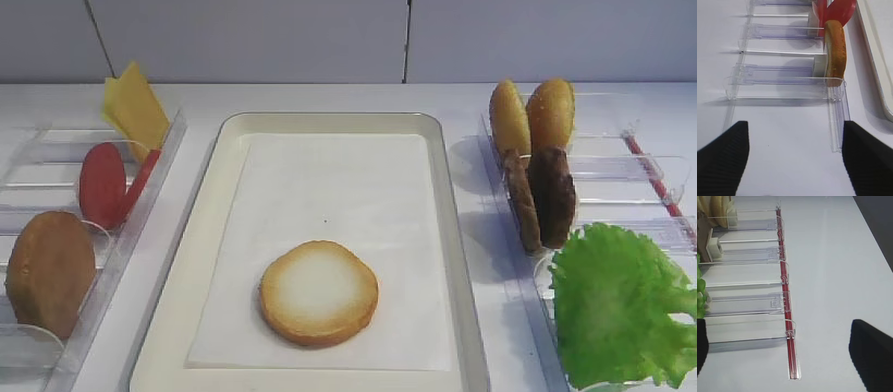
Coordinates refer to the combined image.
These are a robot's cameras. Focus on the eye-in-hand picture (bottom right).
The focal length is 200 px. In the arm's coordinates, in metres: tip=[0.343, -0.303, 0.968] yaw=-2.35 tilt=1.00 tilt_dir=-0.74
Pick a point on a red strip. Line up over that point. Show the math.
Red strip: at (784, 301)
Going straight down, the gripper lands at: (787, 383)
Offset right in the picture ≈ -0.001 m
Offset up in the picture ≈ 0.127 m
Picture right, in the arm's axes = (cos(yaw), sin(yaw)) = (cos(-2.35), sin(-2.35)) = (-0.703, -0.711)
Picture up, in the arm's axes = (-sin(yaw), cos(yaw)) = (0.711, -0.703)
Move = offset right × picture right + offset up × picture up = -0.001 × (-0.703, -0.711) + 0.127 × (0.711, -0.703) = (0.091, -0.089) m
New position = tip + move = (0.343, -0.303) + (0.091, -0.089) = (0.434, -0.392) m
Distance to move = √(0.091² + (-0.089)²) = 0.127 m
Already lined up (within 0.02 m)? 0.127 ≥ 0.02, so no
